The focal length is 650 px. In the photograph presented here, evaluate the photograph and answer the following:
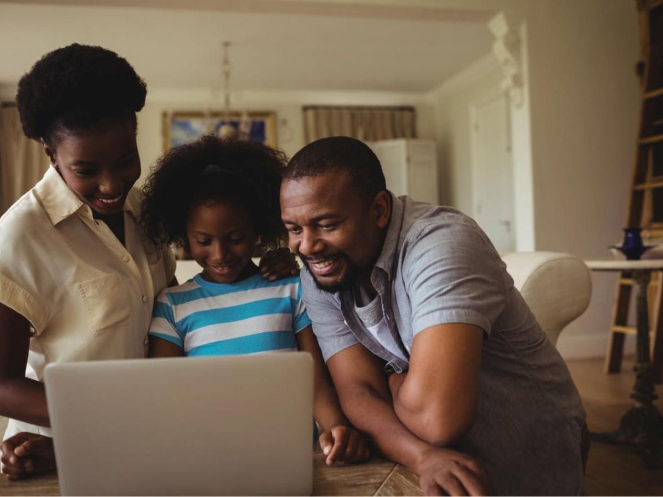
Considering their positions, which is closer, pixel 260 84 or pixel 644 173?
pixel 644 173

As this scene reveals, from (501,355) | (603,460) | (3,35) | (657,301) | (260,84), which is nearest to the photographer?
(501,355)

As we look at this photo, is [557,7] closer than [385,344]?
No

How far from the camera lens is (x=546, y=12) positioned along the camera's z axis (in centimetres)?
437

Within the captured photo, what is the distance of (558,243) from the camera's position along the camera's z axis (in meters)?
4.45

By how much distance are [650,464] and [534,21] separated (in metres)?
2.98

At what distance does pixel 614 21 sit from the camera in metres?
4.52

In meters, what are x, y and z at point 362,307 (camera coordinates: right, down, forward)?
(0.05, 0.11, 1.16)

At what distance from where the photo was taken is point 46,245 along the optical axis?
3.76 ft

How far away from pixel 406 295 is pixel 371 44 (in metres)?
5.52

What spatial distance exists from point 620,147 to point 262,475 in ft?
14.7

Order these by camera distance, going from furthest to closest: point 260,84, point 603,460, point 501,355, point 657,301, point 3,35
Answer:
point 260,84
point 3,35
point 657,301
point 603,460
point 501,355

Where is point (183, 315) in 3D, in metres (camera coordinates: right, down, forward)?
(-0.29, 0.13, 1.28)

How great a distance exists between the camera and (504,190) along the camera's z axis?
711cm

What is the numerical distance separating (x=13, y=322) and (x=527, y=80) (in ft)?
13.0

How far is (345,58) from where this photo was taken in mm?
6733

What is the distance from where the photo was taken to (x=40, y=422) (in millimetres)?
1049

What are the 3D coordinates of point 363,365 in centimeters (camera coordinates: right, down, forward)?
(6, 21, 117)

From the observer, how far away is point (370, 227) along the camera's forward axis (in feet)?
3.86

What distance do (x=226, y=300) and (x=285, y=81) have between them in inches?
268

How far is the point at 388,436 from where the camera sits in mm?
992

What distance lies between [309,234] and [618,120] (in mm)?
4100
